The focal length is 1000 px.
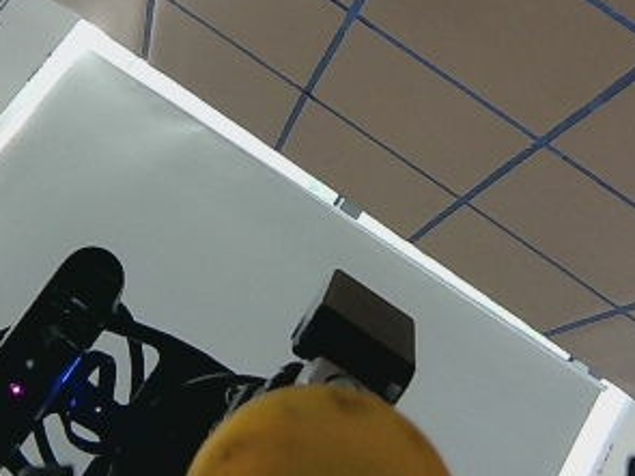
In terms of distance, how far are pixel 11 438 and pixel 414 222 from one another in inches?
44.35

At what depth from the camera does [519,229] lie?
125.8 centimetres

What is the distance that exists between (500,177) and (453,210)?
15.5 cm

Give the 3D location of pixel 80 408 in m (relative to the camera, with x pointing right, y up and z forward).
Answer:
(-0.076, -0.055, 0.327)

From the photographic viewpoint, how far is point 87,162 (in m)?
2.58

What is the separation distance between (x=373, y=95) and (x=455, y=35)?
209 millimetres

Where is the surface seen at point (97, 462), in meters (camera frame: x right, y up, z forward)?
(-0.069, -0.070, 0.321)

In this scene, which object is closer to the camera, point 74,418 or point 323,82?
point 74,418

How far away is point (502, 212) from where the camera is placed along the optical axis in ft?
4.08

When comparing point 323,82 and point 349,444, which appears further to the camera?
point 323,82

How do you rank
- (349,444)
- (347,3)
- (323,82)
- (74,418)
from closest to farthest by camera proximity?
(349,444) → (74,418) → (347,3) → (323,82)

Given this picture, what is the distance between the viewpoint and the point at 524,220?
48.51 inches

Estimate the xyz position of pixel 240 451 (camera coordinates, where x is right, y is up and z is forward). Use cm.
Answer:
(-1.1, -2.9, 14.0)

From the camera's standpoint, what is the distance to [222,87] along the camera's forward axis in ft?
4.56

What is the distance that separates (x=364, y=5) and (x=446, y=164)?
0.904 ft

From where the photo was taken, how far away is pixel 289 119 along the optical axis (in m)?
1.36

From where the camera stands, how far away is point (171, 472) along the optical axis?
11.87 inches

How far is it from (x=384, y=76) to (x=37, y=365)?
83.0cm

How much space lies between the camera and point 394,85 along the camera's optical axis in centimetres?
111.5

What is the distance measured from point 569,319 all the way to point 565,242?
9.06 inches

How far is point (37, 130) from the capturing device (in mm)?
2575

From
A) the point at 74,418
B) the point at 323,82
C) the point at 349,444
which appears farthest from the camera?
the point at 323,82
